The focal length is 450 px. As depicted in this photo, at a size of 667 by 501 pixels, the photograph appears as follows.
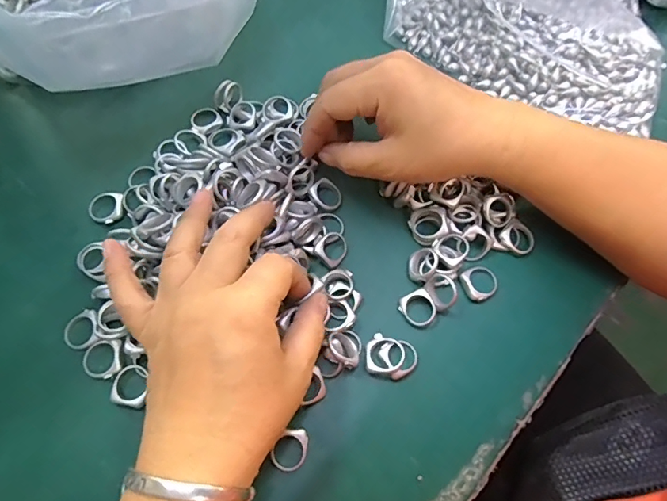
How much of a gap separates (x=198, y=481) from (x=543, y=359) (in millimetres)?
204

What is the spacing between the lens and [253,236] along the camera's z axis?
0.792 ft

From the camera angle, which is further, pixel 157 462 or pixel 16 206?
pixel 16 206

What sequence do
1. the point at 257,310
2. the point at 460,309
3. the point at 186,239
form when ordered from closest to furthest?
1. the point at 257,310
2. the point at 186,239
3. the point at 460,309

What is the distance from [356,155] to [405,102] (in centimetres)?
4.5

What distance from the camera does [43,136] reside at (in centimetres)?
32.7

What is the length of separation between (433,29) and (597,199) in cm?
20.0

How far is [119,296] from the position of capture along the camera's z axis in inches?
8.79

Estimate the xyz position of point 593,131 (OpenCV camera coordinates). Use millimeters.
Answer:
(148, -67, 257)

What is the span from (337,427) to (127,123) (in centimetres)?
26.0

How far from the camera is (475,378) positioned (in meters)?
0.268

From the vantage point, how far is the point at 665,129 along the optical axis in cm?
33.8

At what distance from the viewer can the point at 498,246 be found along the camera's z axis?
0.971 ft

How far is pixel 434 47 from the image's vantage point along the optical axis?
360 mm

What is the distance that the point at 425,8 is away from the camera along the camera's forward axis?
14.59 inches

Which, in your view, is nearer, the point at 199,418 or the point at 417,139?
the point at 199,418

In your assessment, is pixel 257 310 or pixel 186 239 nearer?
pixel 257 310

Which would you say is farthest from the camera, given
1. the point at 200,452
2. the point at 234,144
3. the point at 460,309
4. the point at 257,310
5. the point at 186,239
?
the point at 234,144

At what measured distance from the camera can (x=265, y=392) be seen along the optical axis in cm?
19.8

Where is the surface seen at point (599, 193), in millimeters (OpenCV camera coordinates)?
(145, -31, 248)

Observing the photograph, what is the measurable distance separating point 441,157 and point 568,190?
73 millimetres

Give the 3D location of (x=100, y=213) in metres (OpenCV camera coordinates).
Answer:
(-0.154, -0.024, 0.300)

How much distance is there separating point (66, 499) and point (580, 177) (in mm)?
324
